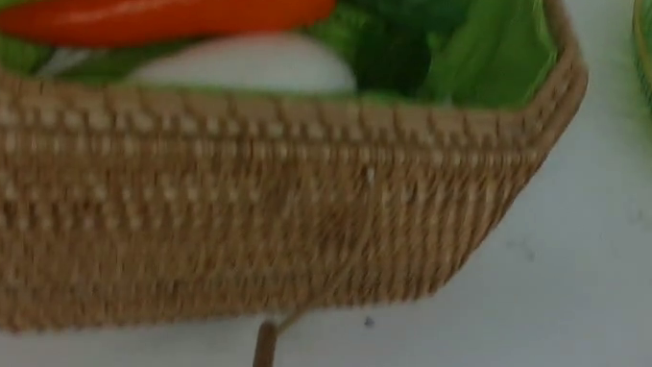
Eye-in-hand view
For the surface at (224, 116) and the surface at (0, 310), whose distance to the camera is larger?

Looks like the surface at (0, 310).

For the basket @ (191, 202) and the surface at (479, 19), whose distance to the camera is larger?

Looks like the surface at (479, 19).

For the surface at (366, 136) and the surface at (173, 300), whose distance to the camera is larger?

Looks like the surface at (173, 300).

